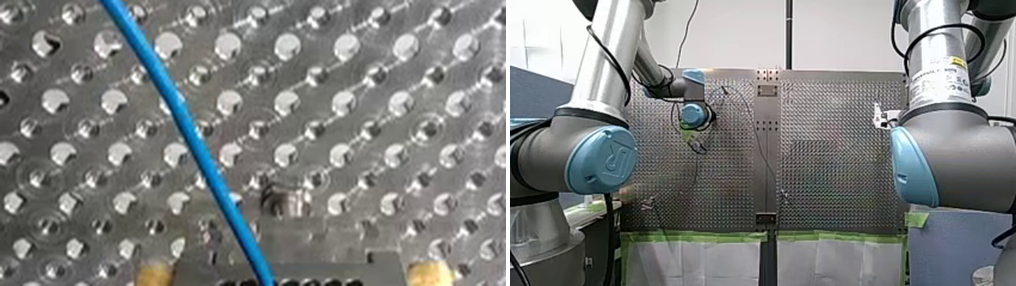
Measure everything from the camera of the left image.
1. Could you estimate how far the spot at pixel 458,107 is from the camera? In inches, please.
9.6 in.
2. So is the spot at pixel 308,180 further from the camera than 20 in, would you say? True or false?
False.
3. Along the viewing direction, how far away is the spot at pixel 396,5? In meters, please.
0.228 m.
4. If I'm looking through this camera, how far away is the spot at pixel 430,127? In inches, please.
9.7 in.
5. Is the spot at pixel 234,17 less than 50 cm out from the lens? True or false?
True.
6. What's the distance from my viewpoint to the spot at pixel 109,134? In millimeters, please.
248 mm.
